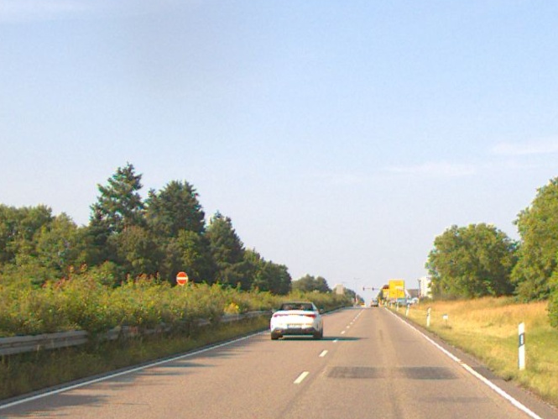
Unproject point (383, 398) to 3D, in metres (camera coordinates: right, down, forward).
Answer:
(1.65, 2.83, 21.18)

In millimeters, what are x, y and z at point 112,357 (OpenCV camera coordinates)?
(-3819, 3256, 31573)

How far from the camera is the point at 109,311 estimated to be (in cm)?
3359

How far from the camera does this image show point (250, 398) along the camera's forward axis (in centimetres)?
2086

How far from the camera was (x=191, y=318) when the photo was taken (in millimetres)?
45545

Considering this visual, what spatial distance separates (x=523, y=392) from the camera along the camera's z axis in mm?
22522

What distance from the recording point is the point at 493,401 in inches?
797

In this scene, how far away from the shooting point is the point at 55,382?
80.5 feet

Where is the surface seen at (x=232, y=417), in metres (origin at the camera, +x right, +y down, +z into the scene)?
(-0.60, 2.56, 17.53)

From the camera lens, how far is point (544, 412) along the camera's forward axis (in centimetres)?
1859

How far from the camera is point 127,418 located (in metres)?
17.3

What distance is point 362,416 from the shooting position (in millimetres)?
17844
